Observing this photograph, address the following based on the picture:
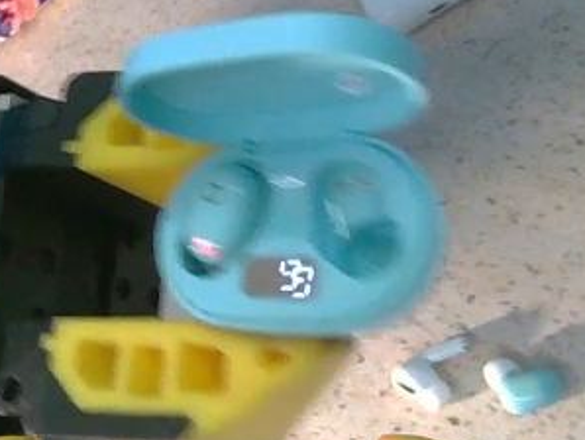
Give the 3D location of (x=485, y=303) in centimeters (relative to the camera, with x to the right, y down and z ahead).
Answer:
(7.6, 3.3, 31.9)

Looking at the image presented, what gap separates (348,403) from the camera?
13.15 inches

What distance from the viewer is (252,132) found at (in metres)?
0.166

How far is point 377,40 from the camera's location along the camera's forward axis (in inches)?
5.04

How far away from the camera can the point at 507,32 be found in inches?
13.80

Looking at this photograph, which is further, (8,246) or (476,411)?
(476,411)

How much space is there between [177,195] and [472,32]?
23.3cm

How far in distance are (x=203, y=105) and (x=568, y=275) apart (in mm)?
196

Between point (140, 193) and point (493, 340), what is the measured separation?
17.6 centimetres

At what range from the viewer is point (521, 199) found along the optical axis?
0.325 m

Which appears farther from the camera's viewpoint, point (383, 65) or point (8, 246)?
point (8, 246)

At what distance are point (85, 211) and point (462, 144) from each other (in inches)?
7.57

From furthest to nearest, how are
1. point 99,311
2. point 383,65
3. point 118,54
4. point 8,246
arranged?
point 118,54 → point 99,311 → point 8,246 → point 383,65

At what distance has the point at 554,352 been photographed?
0.301 meters

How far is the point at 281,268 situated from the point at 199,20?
331mm

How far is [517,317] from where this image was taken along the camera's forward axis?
31.1cm

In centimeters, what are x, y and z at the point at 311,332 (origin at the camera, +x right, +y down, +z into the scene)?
(0.3, 2.2, 15.0)

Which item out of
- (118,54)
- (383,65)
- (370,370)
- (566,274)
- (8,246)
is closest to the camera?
(383,65)

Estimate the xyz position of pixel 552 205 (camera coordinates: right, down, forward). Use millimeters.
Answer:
(102, -6, 318)

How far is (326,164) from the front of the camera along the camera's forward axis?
156 mm

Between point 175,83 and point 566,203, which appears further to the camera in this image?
point 566,203

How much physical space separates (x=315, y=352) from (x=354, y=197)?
0.032 metres

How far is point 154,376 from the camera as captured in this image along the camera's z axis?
6.36 inches
